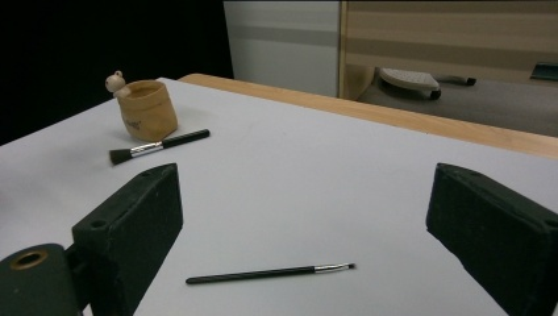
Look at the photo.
A gripper closing on the tan wooden cup @ (148, 113) needs an opening of about 7.6 cm.
The makeup brush @ (121, 154) sits 41.0 cm from the camera.
The Euclidean distance from the tan wooden cup @ (148, 113) to the makeup brush @ (121, 154) measures 7.0 cm.
